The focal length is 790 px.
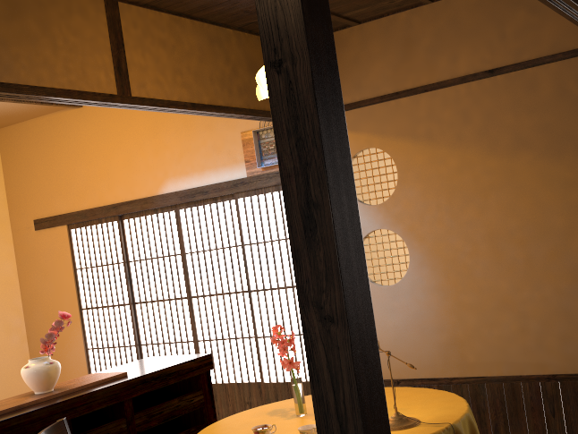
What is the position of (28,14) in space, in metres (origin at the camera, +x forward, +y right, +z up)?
(4.00, -1.29, 1.00)

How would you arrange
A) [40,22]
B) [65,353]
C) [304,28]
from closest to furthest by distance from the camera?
[304,28] → [40,22] → [65,353]

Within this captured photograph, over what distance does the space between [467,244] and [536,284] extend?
0.53 m

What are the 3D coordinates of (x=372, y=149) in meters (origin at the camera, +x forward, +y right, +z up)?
(7.17, 0.76, 0.61)

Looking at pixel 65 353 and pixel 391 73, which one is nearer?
pixel 391 73

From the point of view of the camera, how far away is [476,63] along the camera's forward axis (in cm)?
531

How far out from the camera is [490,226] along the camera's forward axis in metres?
5.32

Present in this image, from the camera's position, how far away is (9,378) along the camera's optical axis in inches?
304

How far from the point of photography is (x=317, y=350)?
1.53 m

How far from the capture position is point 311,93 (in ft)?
4.94

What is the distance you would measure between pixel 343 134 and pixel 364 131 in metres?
4.27

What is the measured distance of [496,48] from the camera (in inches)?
206

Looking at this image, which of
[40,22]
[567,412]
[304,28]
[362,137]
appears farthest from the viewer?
[362,137]

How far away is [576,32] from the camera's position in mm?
4951

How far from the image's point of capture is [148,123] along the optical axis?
22.7 feet

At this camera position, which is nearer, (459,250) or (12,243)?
(459,250)

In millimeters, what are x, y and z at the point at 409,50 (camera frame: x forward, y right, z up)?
(5571, 845, 1167)

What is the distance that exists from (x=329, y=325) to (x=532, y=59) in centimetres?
408

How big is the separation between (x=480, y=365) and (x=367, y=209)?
4.50 feet

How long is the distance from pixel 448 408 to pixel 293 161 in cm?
239

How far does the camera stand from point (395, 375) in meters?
5.76

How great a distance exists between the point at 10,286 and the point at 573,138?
5514mm

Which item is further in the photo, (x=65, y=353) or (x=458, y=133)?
(x=65, y=353)
